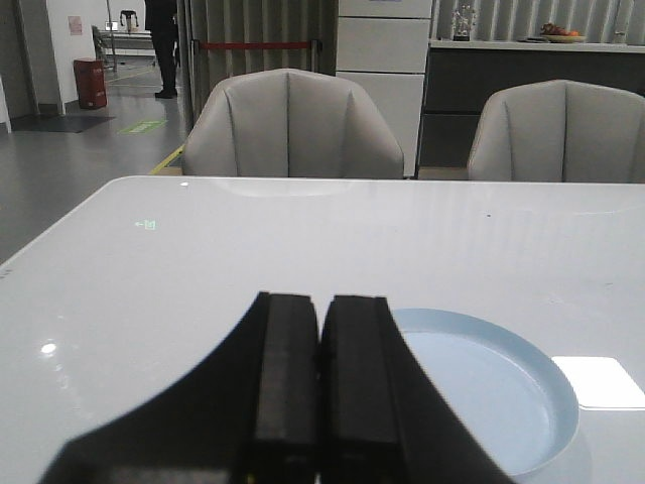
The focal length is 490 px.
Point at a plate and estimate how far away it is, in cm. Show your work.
Position in the image: (549, 387)
Edges: (443, 310), (557, 453)
Apparent size = √((557 - 443)² + (453 - 310)²) = 183 px
True size ≈ 15.3 cm
Depth = focal length × true size / apparent size = 490 × 15.3 / 183 = 41.0 cm
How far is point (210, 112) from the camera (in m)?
1.11
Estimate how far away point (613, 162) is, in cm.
106.1
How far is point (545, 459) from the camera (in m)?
0.33
